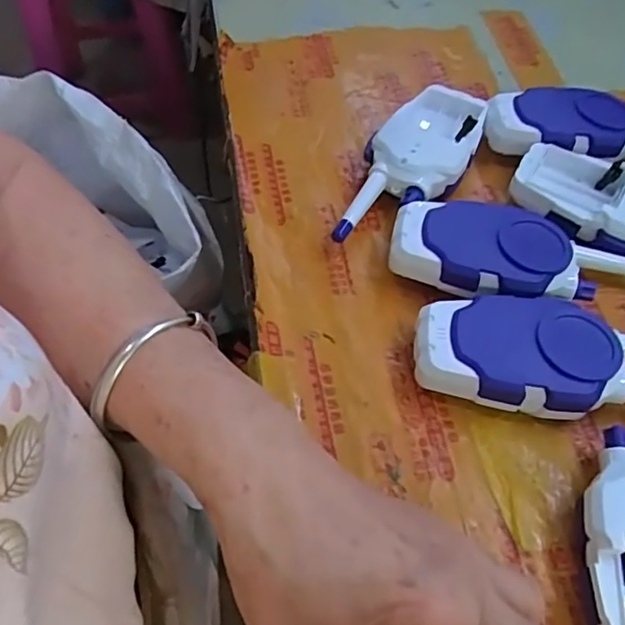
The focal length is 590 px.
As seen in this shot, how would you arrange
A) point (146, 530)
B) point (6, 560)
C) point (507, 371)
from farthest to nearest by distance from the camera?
point (507, 371)
point (146, 530)
point (6, 560)

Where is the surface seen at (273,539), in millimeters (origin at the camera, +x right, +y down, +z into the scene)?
(-13, 74, 191)

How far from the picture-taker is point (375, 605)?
17.8 cm

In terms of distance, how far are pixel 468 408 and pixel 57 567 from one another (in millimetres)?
215

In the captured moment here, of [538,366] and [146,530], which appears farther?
[538,366]

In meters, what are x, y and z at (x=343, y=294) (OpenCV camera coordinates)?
(0.020, -0.011, 0.366)

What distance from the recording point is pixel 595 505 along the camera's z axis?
26.5 cm

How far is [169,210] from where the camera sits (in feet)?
1.493

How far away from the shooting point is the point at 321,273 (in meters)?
0.374

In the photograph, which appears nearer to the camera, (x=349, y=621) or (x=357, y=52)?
(x=349, y=621)

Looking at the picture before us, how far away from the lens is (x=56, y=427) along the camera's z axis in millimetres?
198

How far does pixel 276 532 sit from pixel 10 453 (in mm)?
85

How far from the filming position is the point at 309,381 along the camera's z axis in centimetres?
33.0

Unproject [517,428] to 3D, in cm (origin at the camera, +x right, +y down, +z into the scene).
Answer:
(11.1, 6.3, 31.7)

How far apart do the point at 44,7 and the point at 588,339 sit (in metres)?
1.278

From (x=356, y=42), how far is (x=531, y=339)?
328mm

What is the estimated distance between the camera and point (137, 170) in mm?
480

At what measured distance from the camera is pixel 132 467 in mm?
268

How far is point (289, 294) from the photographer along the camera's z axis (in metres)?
0.364

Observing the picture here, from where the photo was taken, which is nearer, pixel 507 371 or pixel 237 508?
pixel 237 508

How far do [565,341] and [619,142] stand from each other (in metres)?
0.187

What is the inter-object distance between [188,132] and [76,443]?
4.031 ft

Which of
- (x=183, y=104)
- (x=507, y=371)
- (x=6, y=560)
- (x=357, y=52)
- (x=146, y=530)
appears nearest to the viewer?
(x=6, y=560)
